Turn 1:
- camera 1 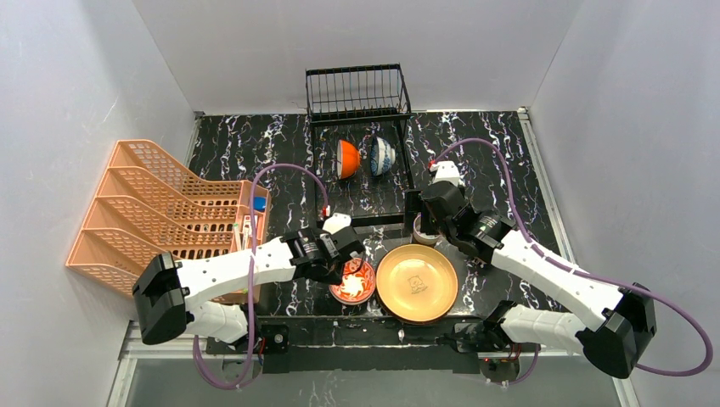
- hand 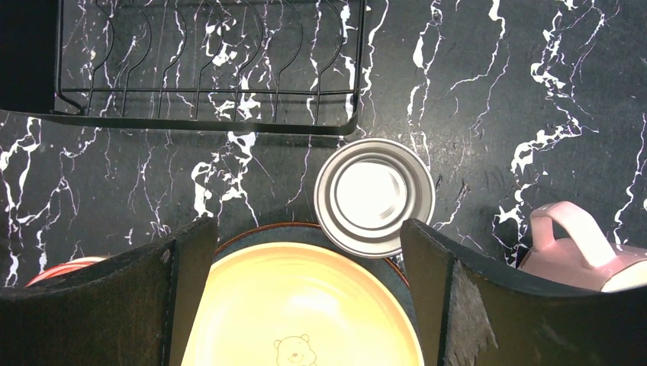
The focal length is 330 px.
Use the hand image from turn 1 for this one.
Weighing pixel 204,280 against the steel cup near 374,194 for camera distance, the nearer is pixel 204,280.
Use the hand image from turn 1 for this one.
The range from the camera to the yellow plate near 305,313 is 261 mm.
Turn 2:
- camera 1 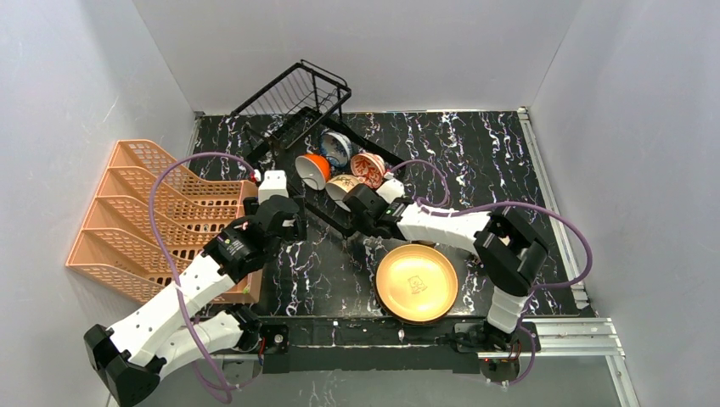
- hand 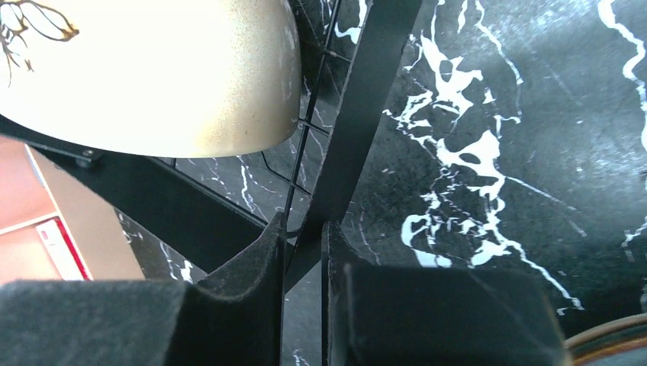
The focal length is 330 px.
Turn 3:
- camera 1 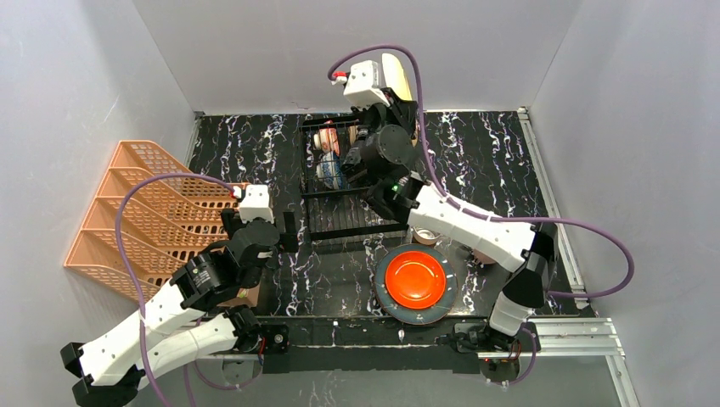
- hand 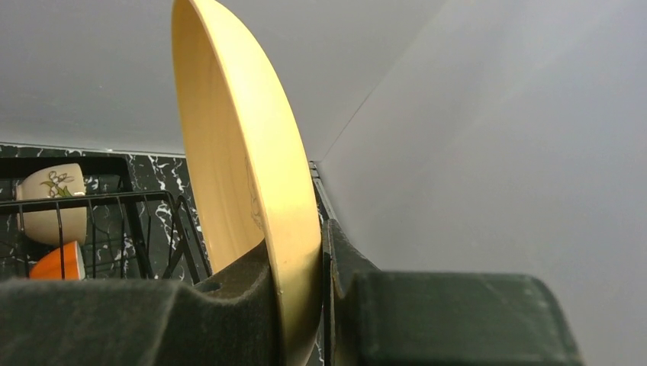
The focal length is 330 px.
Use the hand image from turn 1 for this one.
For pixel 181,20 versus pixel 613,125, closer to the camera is pixel 613,125.
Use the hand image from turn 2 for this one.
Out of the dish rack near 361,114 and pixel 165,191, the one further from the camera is pixel 165,191.
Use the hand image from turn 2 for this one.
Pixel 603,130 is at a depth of 132 mm.
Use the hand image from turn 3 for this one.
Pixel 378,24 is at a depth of 640 mm.
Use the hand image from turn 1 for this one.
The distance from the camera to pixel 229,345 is 268 mm.
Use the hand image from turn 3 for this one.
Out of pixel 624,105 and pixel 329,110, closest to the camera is pixel 624,105.
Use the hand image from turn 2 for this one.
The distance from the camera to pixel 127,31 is 85 mm.
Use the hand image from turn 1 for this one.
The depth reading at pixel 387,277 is 287 mm.
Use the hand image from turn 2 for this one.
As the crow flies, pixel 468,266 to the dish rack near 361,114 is 101 mm.
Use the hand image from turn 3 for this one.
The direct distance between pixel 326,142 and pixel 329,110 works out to 119 mm.
